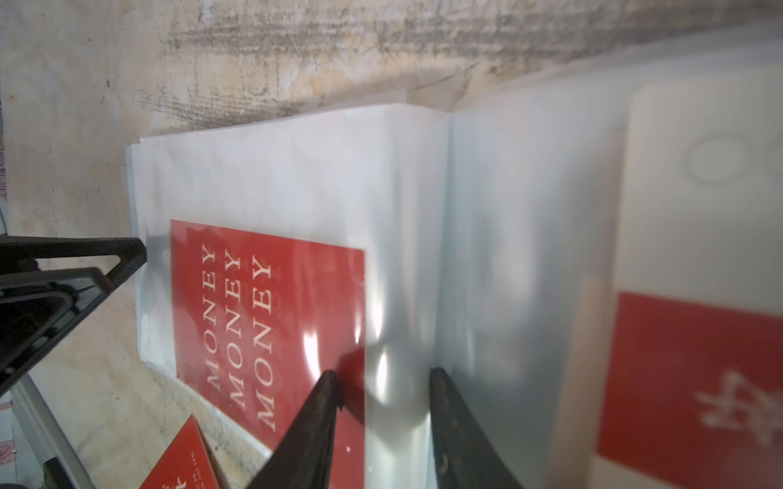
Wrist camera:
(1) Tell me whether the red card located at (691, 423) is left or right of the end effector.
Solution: right
